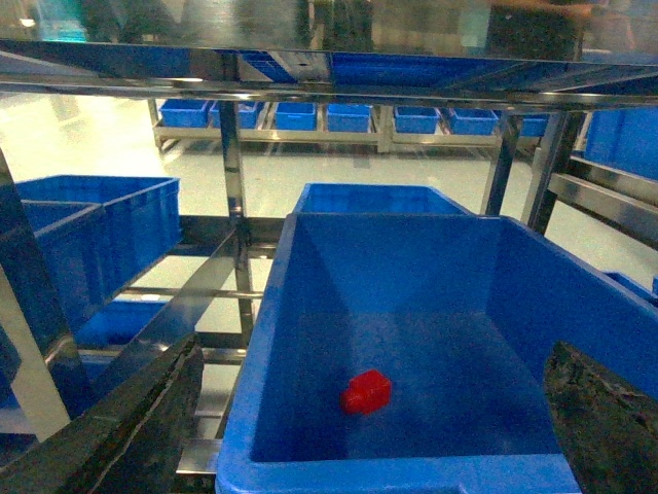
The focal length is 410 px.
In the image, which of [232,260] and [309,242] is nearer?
[309,242]

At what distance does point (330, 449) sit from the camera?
1.389ft

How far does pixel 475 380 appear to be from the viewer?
20.95 inches

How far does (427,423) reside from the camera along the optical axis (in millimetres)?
459

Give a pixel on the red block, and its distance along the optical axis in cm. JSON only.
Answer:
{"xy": [367, 390], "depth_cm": 46.1}

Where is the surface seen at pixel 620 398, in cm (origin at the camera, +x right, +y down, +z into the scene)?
(5.4, 2.7, 7.8)

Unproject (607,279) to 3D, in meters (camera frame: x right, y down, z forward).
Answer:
(0.281, 0.024, 0.421)

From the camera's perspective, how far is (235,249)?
3.404 feet

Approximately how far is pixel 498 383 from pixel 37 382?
49.8cm

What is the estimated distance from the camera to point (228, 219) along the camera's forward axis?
3.548 feet

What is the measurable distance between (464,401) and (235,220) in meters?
0.76

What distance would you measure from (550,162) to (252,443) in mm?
962

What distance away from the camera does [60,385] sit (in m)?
0.35

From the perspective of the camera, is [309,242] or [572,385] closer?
[572,385]

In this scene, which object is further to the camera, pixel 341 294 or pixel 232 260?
pixel 232 260

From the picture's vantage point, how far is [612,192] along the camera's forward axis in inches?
31.23

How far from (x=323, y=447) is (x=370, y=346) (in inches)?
7.79

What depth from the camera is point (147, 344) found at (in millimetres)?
543
